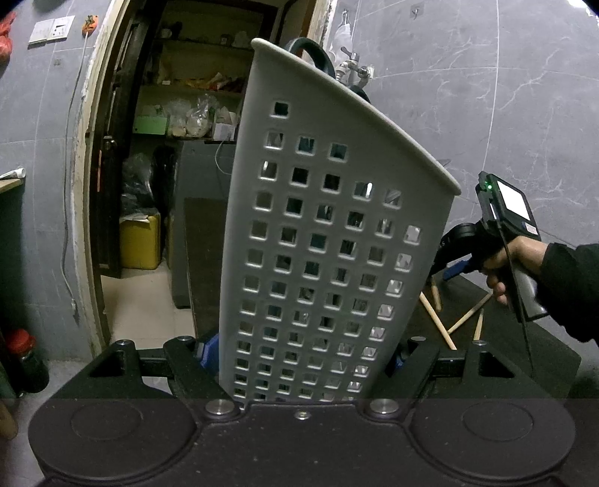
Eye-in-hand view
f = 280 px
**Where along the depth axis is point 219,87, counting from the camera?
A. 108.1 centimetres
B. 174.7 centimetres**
B. 174.7 centimetres

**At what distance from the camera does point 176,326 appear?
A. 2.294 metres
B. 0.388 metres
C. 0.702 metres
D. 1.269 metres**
D. 1.269 metres

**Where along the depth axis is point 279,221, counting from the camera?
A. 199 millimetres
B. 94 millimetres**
B. 94 millimetres

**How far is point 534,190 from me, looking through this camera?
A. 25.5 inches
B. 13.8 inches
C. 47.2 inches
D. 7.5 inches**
B. 13.8 inches

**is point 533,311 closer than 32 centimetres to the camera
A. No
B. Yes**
B. Yes

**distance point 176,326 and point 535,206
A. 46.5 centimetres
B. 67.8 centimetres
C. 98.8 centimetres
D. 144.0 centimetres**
D. 144.0 centimetres

